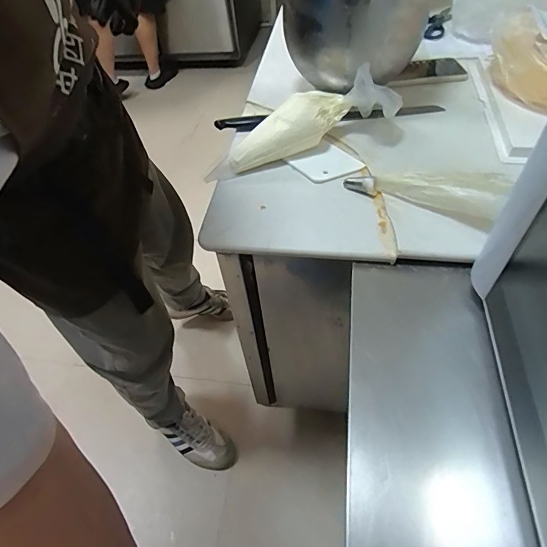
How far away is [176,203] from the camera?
0.933 metres

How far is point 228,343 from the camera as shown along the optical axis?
1.259 m

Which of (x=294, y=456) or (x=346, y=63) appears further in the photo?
(x=294, y=456)

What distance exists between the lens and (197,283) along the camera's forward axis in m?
1.247

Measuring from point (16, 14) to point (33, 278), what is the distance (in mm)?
386

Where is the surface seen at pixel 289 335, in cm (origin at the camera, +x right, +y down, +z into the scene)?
(3.1, 11.8, 73.2)

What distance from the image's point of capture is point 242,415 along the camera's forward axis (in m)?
1.157

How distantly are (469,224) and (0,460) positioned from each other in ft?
1.579

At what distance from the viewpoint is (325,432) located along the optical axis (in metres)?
1.067

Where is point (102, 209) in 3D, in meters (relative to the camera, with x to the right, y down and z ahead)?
(-0.250, -0.093, 0.566)

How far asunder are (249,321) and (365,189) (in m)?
0.317

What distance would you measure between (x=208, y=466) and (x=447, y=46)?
46.81 inches

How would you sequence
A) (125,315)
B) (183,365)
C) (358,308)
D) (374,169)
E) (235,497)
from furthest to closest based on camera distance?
1. (183,365)
2. (235,497)
3. (125,315)
4. (374,169)
5. (358,308)

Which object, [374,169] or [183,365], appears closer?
[374,169]

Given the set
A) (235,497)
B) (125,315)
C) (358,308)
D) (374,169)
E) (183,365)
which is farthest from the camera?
(183,365)

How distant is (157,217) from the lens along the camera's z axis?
0.831m

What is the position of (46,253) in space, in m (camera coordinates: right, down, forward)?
(-0.318, -0.028, 0.541)

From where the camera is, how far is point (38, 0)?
0.279 metres

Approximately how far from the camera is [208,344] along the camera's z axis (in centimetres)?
125.9

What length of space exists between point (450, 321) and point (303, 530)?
31.45 inches

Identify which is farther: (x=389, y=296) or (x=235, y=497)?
(x=235, y=497)

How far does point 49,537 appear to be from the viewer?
1.014ft

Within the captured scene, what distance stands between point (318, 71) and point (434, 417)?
1.645ft
